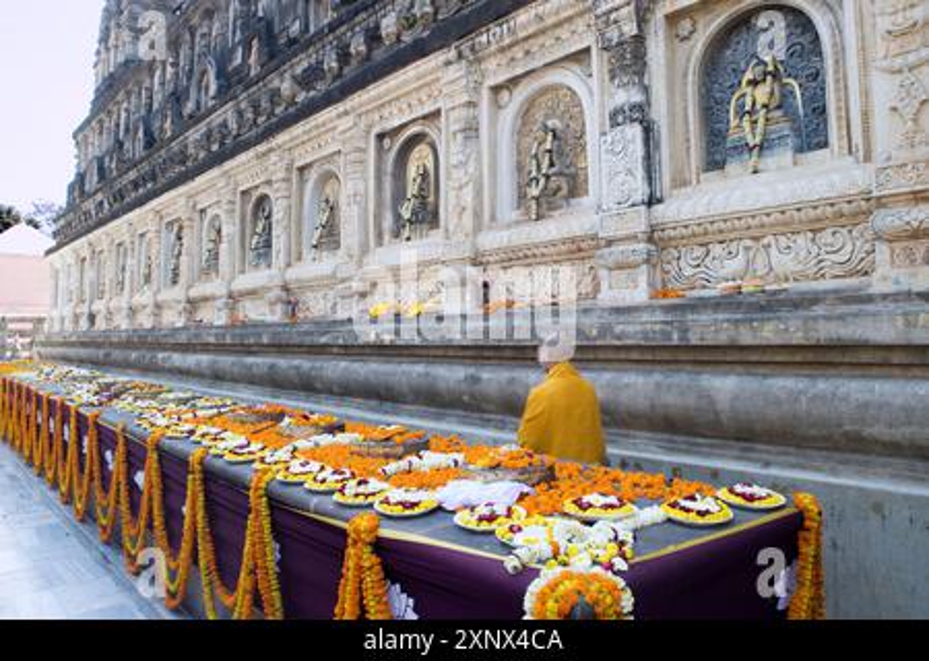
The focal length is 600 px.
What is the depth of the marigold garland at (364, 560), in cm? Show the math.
Opposite edges: (365, 512), (365, 618)
Real size ≈ 34.9 cm
Size in pixels = 618 − 512 = 106 px
Distance from the camera = focal length × real size ÷ size in pixels = 600 × 34.9 ÷ 106 = 197.5 cm
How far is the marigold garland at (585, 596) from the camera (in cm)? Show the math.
Opposite edges: (523, 596), (633, 596)
Real size ≈ 27.6 cm
Size in pixels = 633 − 523 = 110 px
Distance from the camera = focal length × real size ÷ size in pixels = 600 × 27.6 ÷ 110 = 150.5 cm
